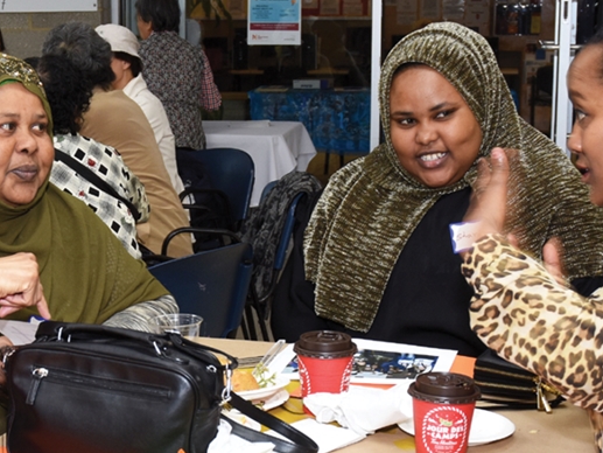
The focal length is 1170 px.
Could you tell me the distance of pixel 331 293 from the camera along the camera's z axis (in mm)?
2729

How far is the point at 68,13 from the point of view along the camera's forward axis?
22.2 ft

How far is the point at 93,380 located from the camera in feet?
5.31

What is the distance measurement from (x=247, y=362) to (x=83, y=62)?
194cm

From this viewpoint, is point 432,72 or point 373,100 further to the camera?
point 373,100

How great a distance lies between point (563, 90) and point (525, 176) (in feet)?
12.6

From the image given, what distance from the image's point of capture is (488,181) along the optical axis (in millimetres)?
1862

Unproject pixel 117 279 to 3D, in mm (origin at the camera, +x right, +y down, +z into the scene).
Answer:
(-415, 119, 2606)

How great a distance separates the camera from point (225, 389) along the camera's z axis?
2.02 meters

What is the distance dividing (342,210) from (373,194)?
3.3 inches

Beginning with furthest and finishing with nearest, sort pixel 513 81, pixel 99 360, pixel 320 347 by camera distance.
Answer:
pixel 513 81 → pixel 320 347 → pixel 99 360

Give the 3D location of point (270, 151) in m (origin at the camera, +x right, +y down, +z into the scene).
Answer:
(-0.17, -0.40, 6.35)

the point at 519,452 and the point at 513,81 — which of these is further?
the point at 513,81

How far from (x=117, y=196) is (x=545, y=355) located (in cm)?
239

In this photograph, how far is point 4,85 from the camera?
7.88 ft

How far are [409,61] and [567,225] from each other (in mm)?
538

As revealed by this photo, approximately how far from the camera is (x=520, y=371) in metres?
2.12

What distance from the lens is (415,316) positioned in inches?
105

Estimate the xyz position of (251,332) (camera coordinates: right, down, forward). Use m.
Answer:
(-0.19, 0.40, 4.42)

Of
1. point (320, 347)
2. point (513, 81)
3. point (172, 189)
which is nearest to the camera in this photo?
point (320, 347)

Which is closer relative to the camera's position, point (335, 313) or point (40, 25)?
point (335, 313)

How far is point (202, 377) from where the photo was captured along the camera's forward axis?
1611 mm

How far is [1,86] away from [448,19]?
4.56 m
